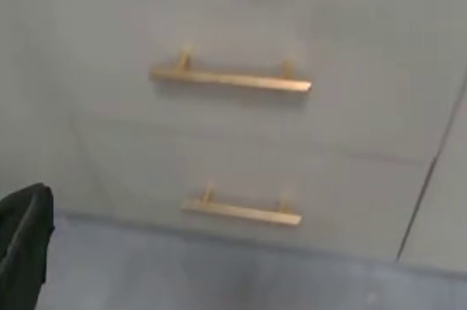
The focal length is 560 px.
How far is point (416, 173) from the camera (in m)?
0.628
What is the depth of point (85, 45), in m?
0.563
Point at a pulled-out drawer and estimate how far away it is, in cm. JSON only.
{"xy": [240, 190], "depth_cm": 73.9}
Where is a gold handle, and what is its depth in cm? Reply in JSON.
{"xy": [168, 73], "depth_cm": 55.2}
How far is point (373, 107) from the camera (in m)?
0.554
